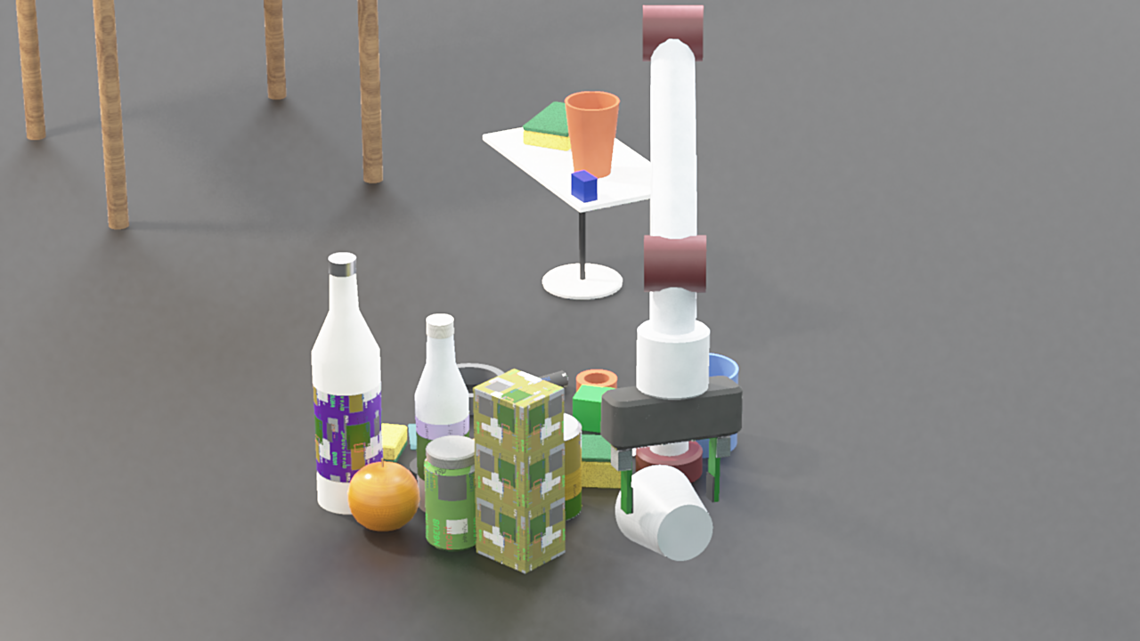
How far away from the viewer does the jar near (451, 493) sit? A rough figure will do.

That's 354 centimeters.

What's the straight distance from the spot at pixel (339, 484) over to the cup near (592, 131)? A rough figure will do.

Estimated: 67 centimeters.

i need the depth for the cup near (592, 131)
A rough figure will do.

Somewhere near 408 centimeters.

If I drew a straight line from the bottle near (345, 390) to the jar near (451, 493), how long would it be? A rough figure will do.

My estimate is 17 centimeters.

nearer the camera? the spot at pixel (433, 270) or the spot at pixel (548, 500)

Going with the spot at pixel (548, 500).

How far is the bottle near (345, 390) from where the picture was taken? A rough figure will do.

The camera is 359 centimeters from the bottle near (345, 390).

